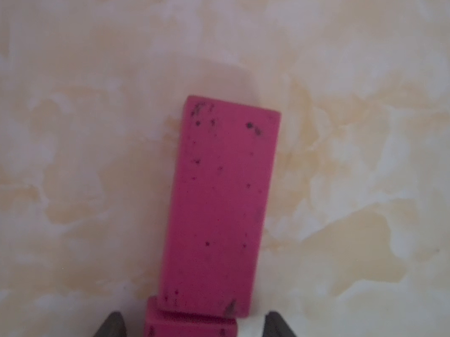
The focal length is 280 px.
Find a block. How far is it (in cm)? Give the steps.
Pixel: (227, 141)
Edges: (171, 201), (264, 216)
Apparent size = sqrt((264 - 171)^2 + (216 - 201)^2) = 94 px
Actual size ≈ 2.7 cm
Distance from the camera = focal length * actual size / apparent size = 280 * 2.7 / 94 = 8.0 cm
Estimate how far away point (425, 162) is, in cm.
10.4
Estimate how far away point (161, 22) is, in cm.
9.1
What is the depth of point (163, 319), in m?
0.078
